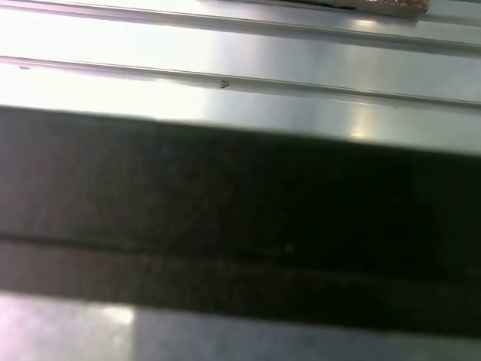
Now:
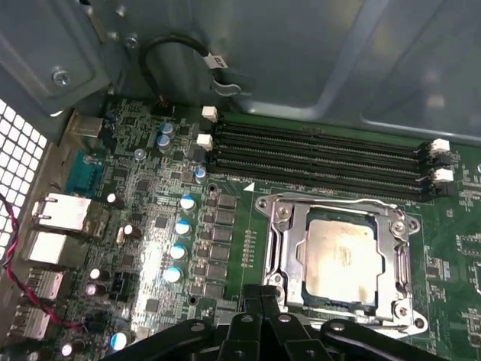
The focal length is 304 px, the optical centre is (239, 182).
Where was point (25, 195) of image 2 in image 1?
out of view
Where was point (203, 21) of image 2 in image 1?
out of view
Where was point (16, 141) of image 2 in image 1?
out of view
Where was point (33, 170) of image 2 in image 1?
out of view
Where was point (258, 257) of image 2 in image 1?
out of view
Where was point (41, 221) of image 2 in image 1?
out of view
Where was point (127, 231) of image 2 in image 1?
out of view
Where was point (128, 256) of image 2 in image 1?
out of view
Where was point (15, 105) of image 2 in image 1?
out of view
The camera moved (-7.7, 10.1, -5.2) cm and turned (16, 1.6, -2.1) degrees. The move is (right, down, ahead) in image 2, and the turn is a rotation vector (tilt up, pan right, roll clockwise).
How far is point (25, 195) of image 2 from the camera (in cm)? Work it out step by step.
Same point in image 1: out of view, so can't triangulate
Depth by eye ≈ 14.4 cm
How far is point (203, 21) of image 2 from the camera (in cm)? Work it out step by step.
Same point in image 1: out of view, so can't triangulate
Depth by eye ≈ 14.9 cm
